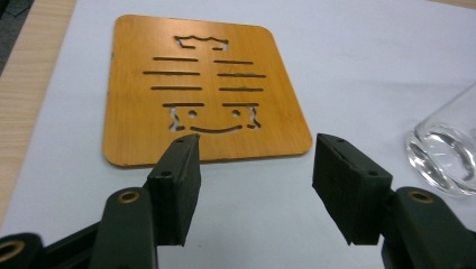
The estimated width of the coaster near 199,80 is 13.8 centimeters.
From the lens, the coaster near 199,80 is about 18.6 centimeters away.
